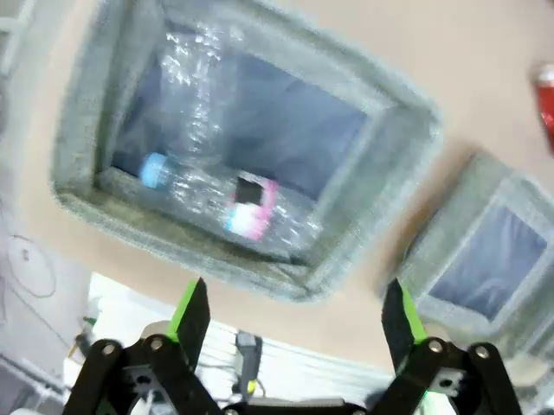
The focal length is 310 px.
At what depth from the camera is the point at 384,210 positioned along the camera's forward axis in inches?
9.97

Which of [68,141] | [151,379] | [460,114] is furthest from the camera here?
[460,114]

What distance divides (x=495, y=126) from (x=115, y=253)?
0.478 metres

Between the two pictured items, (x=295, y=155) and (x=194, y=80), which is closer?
(x=194, y=80)

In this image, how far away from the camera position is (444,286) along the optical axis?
375mm

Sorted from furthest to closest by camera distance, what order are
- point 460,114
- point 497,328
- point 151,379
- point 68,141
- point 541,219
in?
point 497,328, point 541,219, point 460,114, point 68,141, point 151,379

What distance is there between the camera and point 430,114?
0.217 metres

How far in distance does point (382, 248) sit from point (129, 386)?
315 millimetres

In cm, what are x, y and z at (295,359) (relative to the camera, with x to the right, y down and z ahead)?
(3.3, 31.5, 61.7)

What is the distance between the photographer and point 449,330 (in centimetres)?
39.5

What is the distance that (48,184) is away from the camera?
308 mm

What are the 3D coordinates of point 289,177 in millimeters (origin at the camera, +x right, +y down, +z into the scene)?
(9, -33, 308)

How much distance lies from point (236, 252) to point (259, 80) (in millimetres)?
169

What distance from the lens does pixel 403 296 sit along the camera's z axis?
11.8cm

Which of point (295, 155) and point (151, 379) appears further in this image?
point (295, 155)

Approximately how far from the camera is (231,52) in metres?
0.259

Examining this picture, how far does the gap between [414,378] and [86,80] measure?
284 millimetres

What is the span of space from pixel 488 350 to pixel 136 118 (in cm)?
32.0

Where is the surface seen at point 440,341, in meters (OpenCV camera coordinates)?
(0.056, 0.046, 0.094)

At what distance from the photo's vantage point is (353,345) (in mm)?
418

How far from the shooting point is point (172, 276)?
35.9 centimetres

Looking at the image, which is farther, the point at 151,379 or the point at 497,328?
the point at 497,328

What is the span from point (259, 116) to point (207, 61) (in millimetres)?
72
